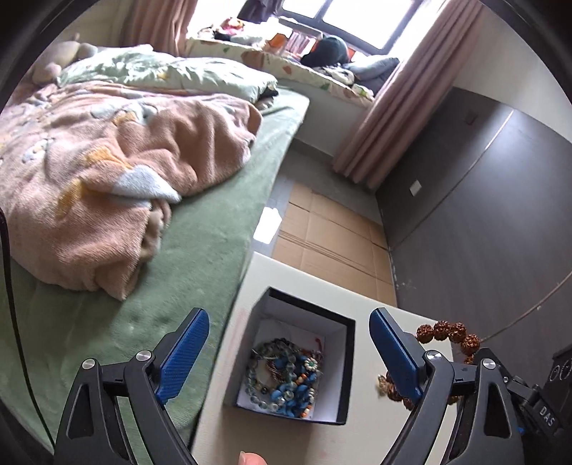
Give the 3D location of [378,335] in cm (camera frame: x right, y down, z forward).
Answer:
(4.3, 4.1, 9.3)

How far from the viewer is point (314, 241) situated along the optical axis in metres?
1.065

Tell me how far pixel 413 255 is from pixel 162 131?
118.8 centimetres

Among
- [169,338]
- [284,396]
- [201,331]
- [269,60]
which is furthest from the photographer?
[269,60]

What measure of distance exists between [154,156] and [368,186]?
1.670 m

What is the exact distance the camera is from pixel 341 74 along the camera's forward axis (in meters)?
1.254

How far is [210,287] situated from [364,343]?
0.224 metres

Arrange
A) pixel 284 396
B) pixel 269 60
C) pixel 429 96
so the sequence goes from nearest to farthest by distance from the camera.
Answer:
pixel 284 396, pixel 429 96, pixel 269 60

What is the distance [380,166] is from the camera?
148.6 centimetres

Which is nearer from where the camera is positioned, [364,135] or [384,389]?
[384,389]

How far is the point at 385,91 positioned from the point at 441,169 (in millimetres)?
618

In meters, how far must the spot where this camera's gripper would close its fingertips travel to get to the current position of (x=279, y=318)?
0.128

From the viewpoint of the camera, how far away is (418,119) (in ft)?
3.699

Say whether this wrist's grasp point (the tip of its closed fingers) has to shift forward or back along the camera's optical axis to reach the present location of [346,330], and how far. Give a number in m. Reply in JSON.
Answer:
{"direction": "forward", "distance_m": 0.096}

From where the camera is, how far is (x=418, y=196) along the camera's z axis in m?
1.155

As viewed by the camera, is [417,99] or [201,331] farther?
[417,99]

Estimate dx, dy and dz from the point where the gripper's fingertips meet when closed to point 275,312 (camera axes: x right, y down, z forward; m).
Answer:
(-0.014, 0.036, 0.108)

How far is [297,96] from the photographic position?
1113 mm

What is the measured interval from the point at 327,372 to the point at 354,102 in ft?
5.354

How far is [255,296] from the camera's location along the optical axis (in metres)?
0.262

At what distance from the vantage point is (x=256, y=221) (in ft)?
1.179

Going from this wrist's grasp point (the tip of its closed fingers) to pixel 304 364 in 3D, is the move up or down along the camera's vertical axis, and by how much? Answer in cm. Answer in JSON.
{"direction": "down", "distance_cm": 8.3}

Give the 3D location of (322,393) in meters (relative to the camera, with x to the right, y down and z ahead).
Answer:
(0.038, 0.157, 0.200)

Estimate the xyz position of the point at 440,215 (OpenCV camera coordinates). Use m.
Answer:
(0.787, -0.171, 0.923)

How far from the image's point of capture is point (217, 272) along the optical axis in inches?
10.34

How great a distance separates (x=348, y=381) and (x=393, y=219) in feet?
4.540

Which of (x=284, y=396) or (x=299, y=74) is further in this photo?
(x=299, y=74)
